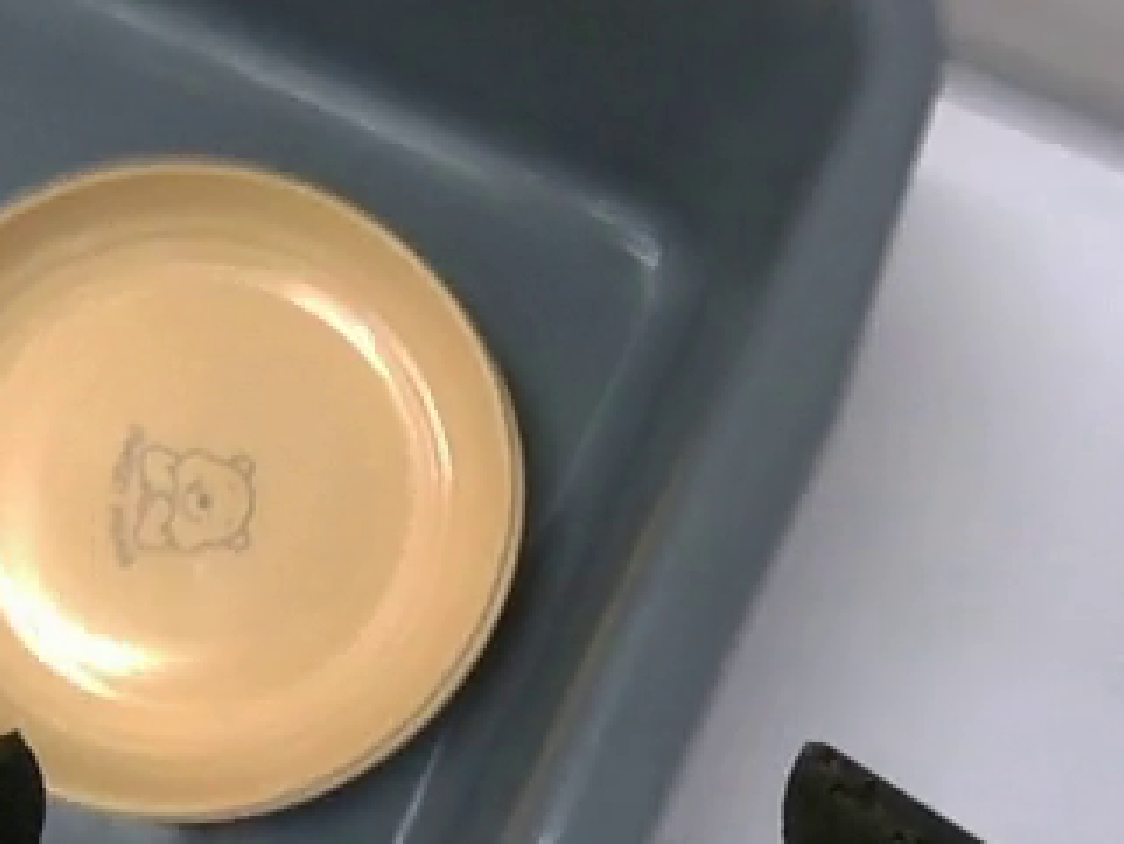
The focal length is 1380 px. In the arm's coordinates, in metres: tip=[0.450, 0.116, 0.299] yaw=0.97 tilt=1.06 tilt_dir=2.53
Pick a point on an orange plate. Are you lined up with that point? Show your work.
Orange plate: at (187, 464)
Going straight down, the gripper lands at: (429, 827)
Error right in the image ≈ -0.077 m
Error up in the image ≈ 0.110 m
Image right, in the arm's axes = (cos(yaw), sin(yaw)) = (cos(0.97), sin(0.97)) = (0.565, 0.825)
Image up, in the arm's axes = (-sin(yaw), cos(yaw)) = (-0.825, 0.565)
Move = error right × image right + error up × image up = -0.077 × (0.565, 0.825) + 0.110 × (-0.825, 0.565) = (-0.134, -0.001) m
Target = tip + move = (0.450, 0.116) + (-0.134, -0.001) = (0.316, 0.115) m
Distance to move = √((-0.134)² + (-0.001)²) = 0.134 m
Lined up (within 0.02 m)? 0.134 ≥ 0.02, so no
